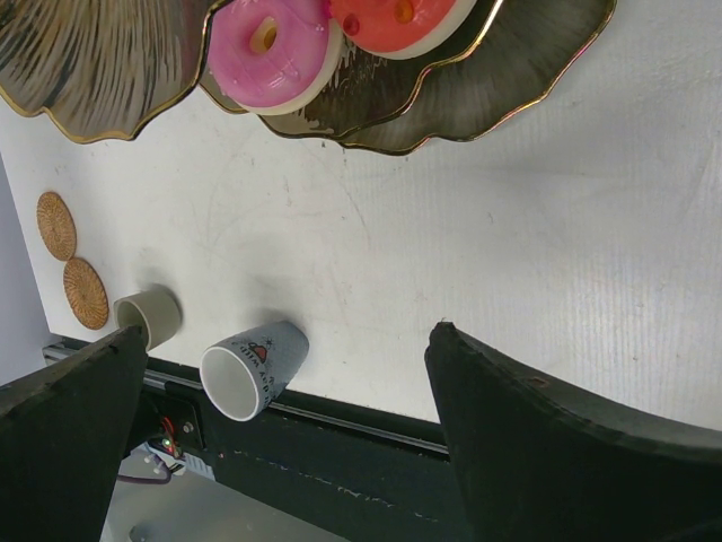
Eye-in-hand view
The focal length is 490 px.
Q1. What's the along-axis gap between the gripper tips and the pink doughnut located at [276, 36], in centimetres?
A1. 14.0 centimetres

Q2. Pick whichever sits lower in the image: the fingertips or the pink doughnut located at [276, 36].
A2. The fingertips

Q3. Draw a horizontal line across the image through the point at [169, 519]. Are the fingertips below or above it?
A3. Above

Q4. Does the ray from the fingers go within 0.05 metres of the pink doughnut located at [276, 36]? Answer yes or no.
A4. Yes

